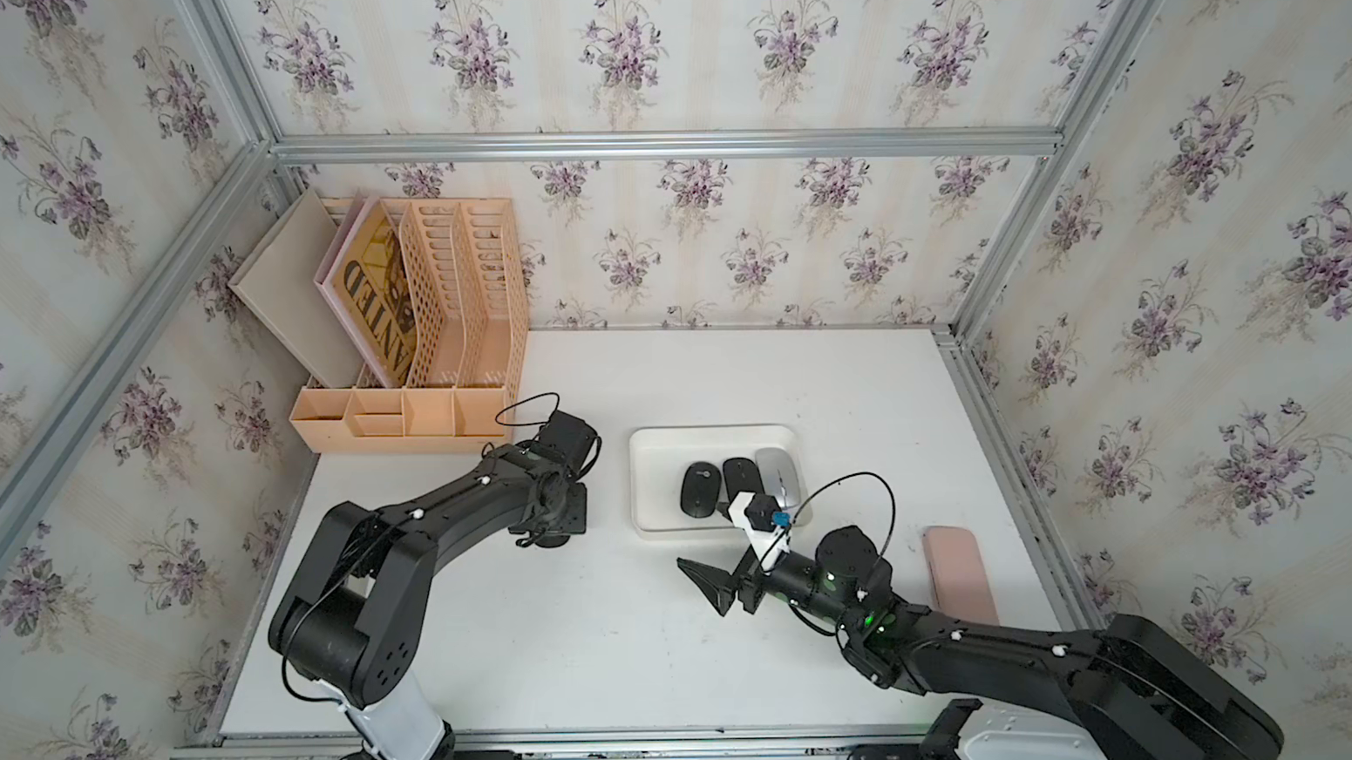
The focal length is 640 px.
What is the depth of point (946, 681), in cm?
58.4
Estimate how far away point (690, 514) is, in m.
0.964
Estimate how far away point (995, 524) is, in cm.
97.0
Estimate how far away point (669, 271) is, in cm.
118.0
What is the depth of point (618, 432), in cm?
104.7
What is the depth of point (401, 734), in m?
0.581
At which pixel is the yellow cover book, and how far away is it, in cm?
(369, 282), 96.6 cm
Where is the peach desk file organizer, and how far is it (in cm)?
(404, 322), 106.6 cm
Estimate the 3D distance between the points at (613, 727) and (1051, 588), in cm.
66.1
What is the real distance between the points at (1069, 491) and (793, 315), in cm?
54.5
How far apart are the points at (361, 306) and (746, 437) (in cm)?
62.6
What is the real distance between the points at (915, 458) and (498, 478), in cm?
73.4
